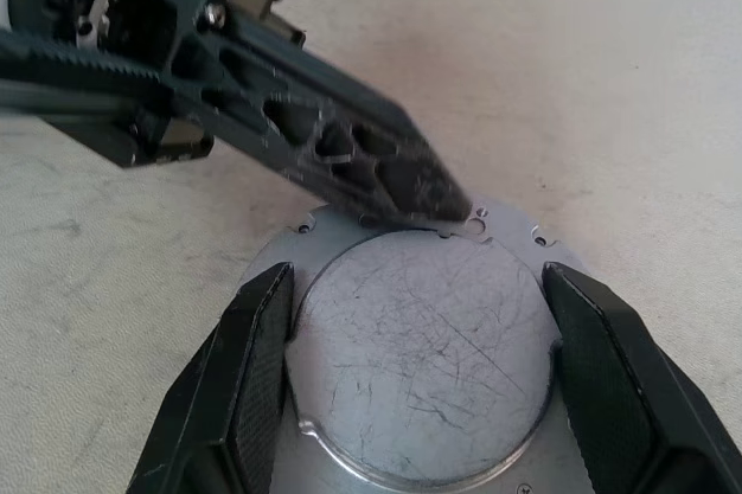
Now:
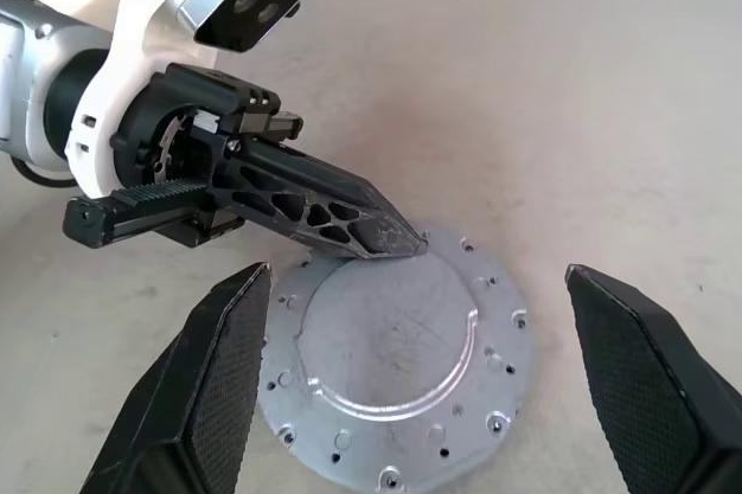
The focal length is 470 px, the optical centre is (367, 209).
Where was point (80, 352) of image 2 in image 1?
out of view
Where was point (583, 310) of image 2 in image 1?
on the gripper
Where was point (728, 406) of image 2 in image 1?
on the gripper
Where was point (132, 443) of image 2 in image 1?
on the gripper
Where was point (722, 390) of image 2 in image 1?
on the gripper
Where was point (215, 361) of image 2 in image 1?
on the gripper
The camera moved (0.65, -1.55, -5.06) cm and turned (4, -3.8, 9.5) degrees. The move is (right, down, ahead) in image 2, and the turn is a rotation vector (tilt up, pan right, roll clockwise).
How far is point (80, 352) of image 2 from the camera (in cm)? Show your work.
Match in image 1: out of view, so can't triangulate
Estimated depth: about 19.9 cm
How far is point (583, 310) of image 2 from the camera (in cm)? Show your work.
Match in image 1: it moves with the camera, so can't triangulate
Estimated depth: about 9.4 cm
